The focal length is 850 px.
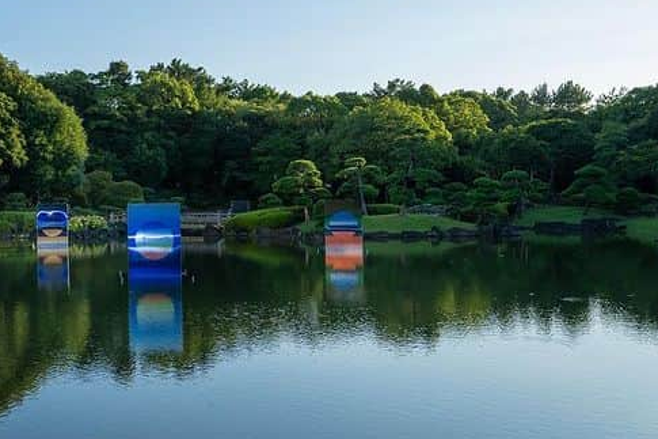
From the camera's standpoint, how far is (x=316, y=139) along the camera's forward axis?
47369 mm

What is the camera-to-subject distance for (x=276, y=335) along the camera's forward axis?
529 inches

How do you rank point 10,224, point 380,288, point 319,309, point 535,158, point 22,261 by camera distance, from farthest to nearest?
point 535,158, point 10,224, point 22,261, point 380,288, point 319,309

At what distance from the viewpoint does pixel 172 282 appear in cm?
2066

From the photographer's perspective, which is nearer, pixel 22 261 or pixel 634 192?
pixel 22 261

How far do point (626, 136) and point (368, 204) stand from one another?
1367 centimetres

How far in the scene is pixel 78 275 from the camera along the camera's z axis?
22.5 meters

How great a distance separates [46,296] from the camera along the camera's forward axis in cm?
1782

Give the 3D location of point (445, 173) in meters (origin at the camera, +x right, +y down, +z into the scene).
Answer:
(6.12, -2.49, 46.63)

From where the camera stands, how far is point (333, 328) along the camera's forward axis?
1412 cm

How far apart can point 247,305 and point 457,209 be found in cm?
2411

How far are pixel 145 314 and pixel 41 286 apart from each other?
18.1 feet

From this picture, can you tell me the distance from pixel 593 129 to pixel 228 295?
35643mm

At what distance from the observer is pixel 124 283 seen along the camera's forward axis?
20.3m

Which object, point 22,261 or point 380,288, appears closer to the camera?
point 380,288

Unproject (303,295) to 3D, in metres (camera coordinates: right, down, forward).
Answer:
(-0.58, 1.61, 18.27)

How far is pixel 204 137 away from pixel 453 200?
17.4 metres

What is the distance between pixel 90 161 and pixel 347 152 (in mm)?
14337

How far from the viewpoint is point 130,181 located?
45.9 metres

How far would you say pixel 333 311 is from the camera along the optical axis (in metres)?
15.9

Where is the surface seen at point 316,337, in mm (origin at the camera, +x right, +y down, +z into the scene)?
(-215, 1808, 13221)

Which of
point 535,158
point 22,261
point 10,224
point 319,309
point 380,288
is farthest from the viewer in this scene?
point 535,158

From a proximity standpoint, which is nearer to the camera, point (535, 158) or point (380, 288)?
point (380, 288)
